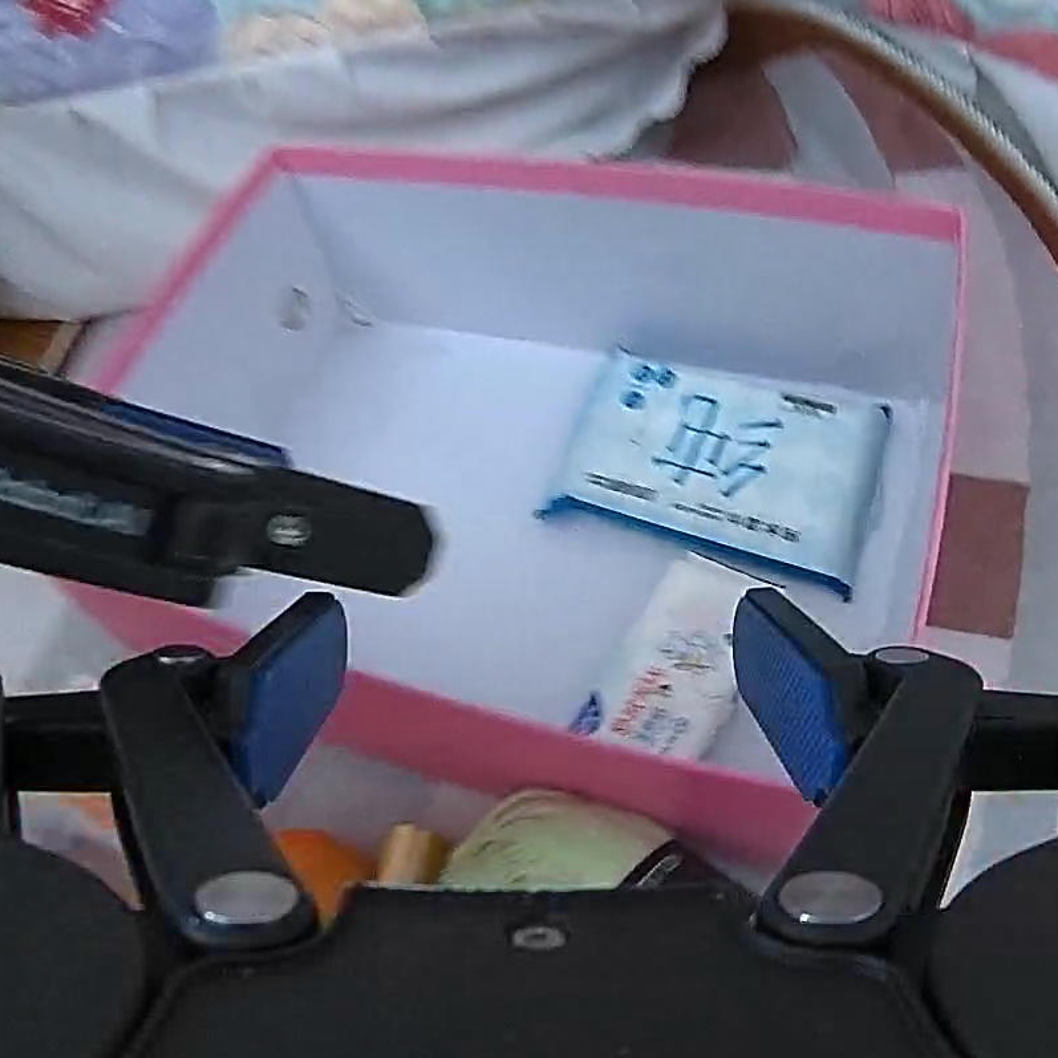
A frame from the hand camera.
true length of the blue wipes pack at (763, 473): 12.1 centimeters
